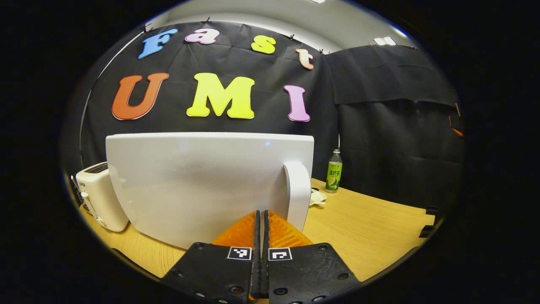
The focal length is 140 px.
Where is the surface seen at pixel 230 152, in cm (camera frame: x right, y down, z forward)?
(-3.7, -0.2, 12.6)

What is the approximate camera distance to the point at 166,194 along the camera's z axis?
0.107 meters

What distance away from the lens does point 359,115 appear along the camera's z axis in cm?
80.1

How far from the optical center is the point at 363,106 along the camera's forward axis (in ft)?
2.481

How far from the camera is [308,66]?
81.6 cm

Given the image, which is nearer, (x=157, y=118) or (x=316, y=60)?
(x=157, y=118)

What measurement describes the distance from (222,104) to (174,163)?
561mm

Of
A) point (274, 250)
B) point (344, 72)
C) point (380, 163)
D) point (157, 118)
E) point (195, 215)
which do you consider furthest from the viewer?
point (344, 72)

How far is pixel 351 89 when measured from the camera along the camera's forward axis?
808mm

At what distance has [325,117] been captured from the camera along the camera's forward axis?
0.907m

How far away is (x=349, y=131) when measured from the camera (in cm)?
89.7

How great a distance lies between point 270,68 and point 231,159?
0.835 m

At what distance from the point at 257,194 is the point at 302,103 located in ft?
2.598

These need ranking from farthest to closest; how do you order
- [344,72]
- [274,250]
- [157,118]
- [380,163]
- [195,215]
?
[344,72] → [380,163] → [157,118] → [195,215] → [274,250]

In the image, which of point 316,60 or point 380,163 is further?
point 316,60

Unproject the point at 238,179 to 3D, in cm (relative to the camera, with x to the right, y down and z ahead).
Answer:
(-3.0, 2.9, 13.1)

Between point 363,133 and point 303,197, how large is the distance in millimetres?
965

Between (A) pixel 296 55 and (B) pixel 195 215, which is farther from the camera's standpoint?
(A) pixel 296 55

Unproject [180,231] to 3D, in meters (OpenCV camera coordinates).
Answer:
(-0.110, 0.110, 0.115)

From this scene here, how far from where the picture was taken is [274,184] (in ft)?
0.466

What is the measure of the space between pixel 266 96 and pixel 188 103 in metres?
0.412

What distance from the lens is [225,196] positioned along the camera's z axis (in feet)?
0.420

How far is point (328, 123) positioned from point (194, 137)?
0.991 meters
